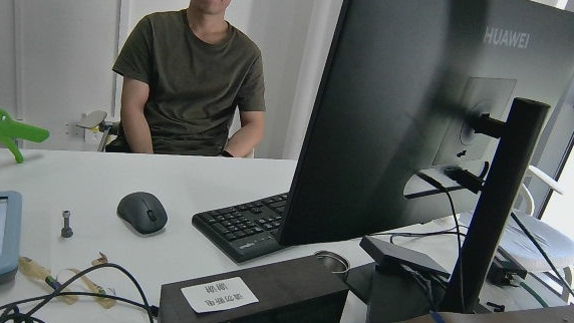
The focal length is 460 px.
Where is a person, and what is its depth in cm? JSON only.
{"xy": [196, 78], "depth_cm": 154.2}
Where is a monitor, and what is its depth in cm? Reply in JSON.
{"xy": [414, 118], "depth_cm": 53.9}
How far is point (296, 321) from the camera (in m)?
0.569
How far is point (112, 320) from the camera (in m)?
0.573
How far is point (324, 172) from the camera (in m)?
0.507
